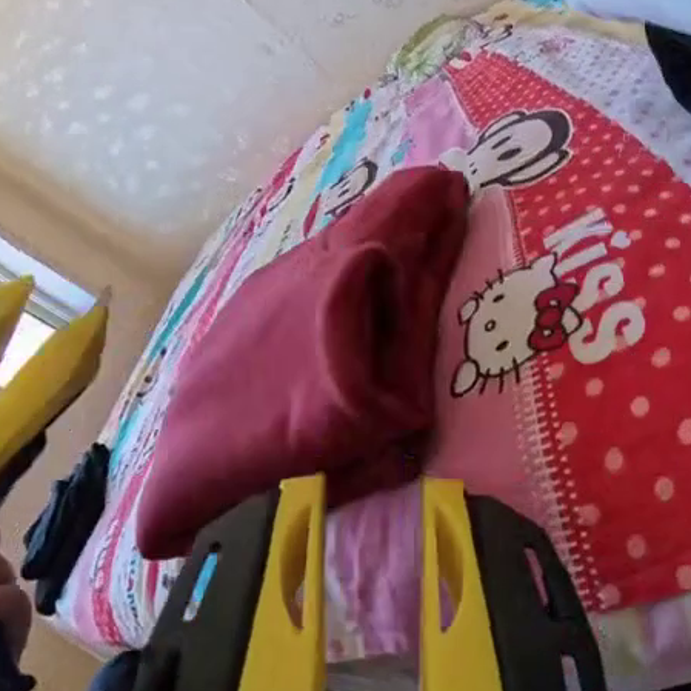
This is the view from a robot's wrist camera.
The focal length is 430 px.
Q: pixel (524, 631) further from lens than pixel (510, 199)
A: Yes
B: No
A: B
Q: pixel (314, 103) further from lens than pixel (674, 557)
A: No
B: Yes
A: B
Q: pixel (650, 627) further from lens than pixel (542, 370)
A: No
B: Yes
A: A
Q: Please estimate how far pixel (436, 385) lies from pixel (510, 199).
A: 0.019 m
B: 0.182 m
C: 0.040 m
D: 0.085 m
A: B
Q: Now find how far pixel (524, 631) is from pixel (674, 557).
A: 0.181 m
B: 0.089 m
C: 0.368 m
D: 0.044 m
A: B
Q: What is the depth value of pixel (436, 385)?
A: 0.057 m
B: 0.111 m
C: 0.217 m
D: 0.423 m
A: C
